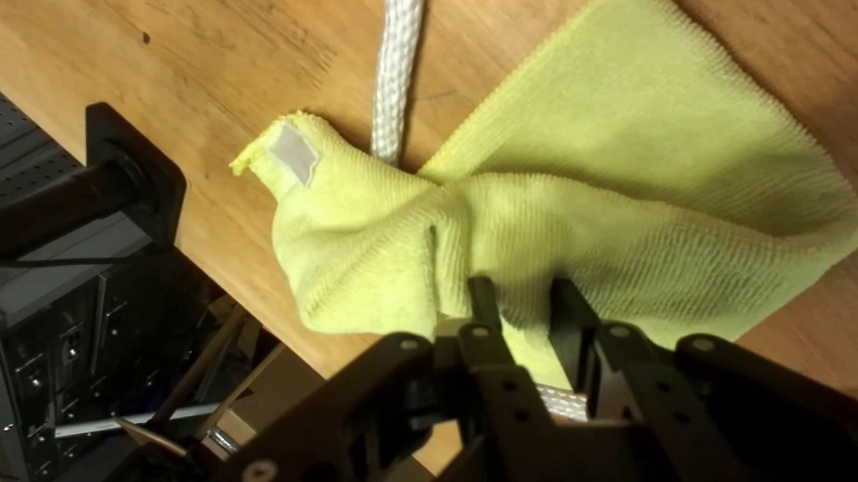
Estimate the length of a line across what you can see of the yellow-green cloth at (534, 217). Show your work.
Actual size ~ 17.8 cm
Opposite edges: (299, 306), (795, 120)
Size in the image = sqrt((795 - 299)**2 + (306 - 120)**2) = 530 px
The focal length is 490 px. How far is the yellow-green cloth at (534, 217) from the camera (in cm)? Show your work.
Depth = focal length * actual size / size in the image = 490 * 17.8 / 530 = 16.5 cm
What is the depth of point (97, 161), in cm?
32.6
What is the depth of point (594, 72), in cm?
15.8
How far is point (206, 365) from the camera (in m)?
1.350
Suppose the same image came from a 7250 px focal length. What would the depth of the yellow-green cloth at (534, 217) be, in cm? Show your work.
Depth = focal length * actual size / size in the image = 7250 * 17.8 / 530 = 243.5 cm
